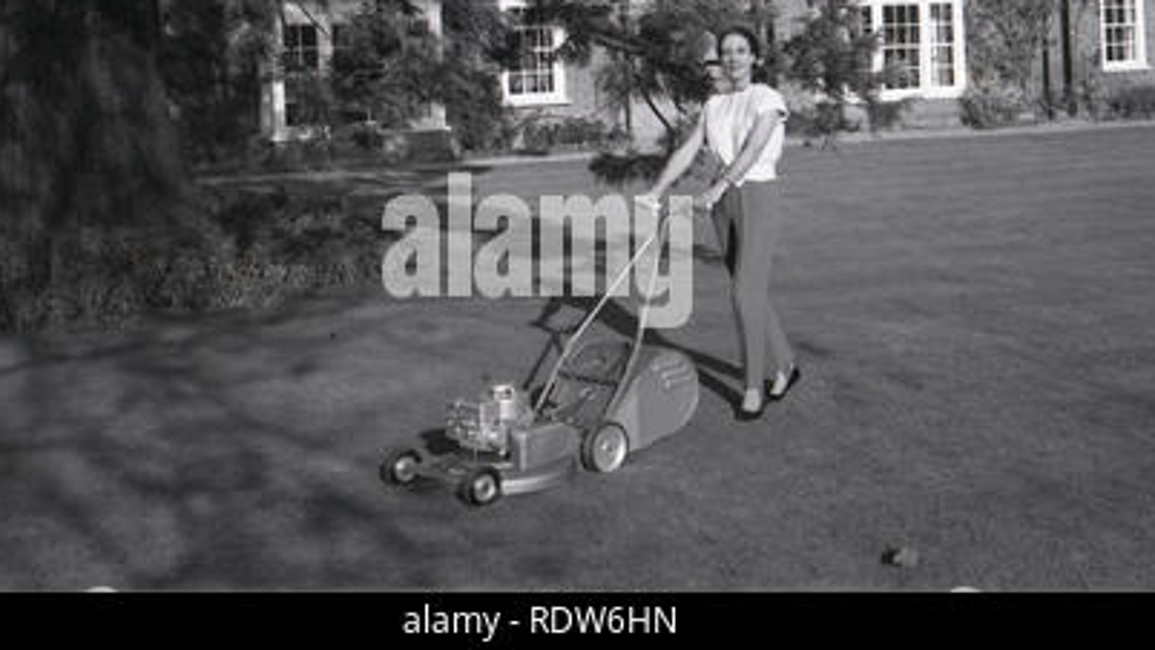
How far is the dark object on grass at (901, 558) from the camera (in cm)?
481.6
